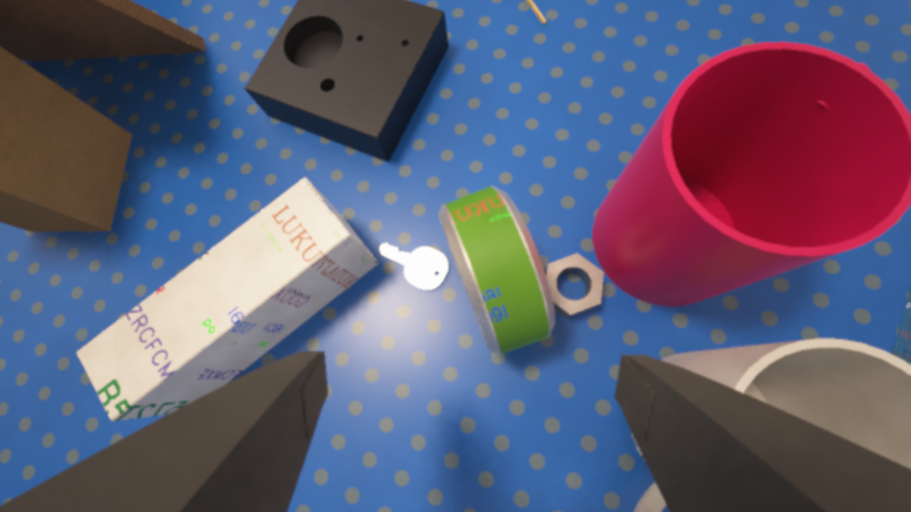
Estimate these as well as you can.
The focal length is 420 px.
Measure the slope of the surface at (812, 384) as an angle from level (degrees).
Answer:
90 deg.
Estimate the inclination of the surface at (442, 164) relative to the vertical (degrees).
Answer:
90 deg.
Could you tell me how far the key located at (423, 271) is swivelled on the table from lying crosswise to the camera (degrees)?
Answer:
27 deg.
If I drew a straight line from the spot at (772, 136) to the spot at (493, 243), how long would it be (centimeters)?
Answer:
15 centimeters.
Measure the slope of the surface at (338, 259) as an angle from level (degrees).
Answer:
90 deg.
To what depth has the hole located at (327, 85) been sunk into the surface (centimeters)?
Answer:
1 centimeter.
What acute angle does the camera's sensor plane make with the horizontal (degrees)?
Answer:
16 deg.
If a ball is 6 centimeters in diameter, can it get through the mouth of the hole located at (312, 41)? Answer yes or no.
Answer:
No.
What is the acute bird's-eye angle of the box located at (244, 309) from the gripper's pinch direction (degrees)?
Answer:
39 deg.
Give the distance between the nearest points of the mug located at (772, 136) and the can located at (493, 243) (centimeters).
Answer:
5 centimeters.
